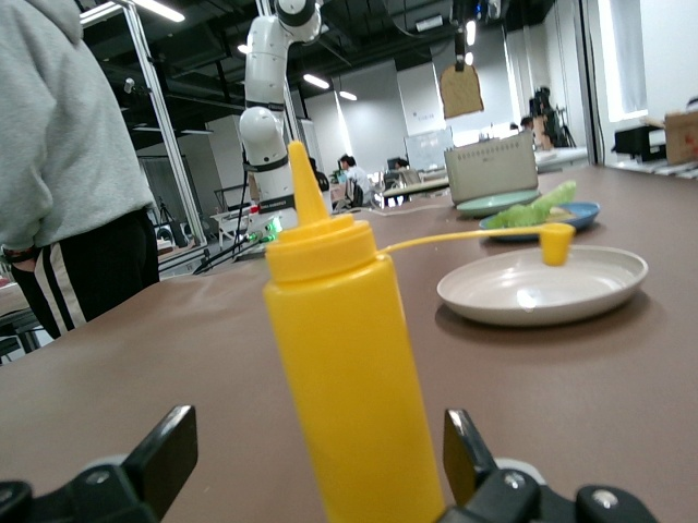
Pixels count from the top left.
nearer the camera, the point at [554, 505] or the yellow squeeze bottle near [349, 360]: point at [554, 505]
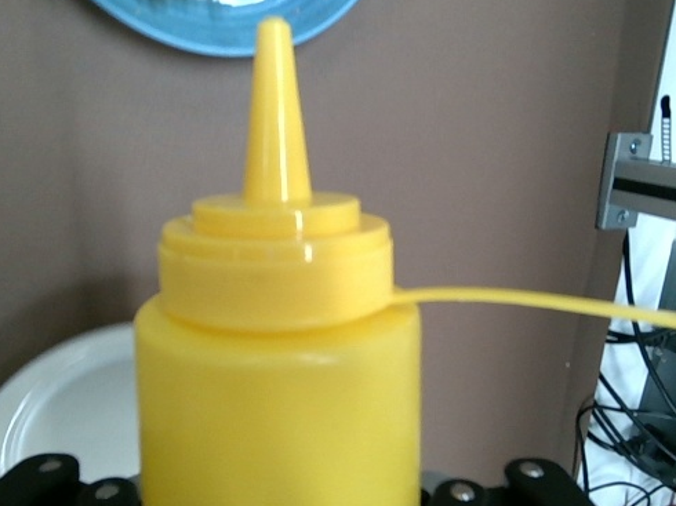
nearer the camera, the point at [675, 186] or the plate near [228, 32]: plate near [228, 32]
